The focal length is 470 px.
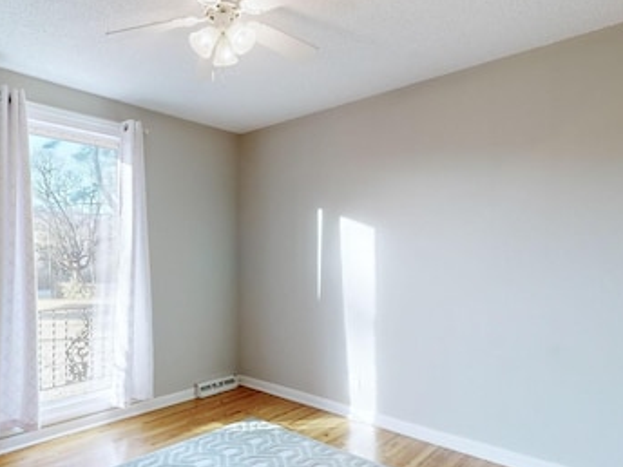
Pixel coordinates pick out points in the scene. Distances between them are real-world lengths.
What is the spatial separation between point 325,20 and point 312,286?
7.00 ft

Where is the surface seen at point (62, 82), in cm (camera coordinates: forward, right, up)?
(300, -170, 104)

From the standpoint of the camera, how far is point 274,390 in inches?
165

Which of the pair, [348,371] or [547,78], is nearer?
[547,78]

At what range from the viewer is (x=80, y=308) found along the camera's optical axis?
3182mm

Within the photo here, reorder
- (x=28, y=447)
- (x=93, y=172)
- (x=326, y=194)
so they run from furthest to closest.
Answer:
1. (x=326, y=194)
2. (x=93, y=172)
3. (x=28, y=447)

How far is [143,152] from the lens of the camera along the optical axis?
358 cm

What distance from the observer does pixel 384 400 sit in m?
3.57

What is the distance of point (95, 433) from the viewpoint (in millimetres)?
3015

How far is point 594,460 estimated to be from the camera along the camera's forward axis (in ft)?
9.27

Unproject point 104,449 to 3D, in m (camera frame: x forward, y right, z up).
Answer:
(2.78, -1.33, -1.40)

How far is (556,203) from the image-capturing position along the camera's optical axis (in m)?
3.00

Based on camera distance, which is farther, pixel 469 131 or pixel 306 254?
pixel 306 254

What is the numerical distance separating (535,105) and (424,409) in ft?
6.62

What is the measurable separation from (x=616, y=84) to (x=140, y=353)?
10.9ft

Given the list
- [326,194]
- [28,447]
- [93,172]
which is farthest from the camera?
[326,194]

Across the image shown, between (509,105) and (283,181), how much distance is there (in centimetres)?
179

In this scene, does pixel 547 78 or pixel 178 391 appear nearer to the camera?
pixel 547 78

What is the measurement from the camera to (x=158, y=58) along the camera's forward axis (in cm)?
277

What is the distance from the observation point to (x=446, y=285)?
10.9 ft

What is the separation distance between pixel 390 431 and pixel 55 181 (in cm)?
295

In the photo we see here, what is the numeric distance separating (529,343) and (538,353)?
0.07 metres

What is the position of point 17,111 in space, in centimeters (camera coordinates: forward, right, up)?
(263, -181, 76)
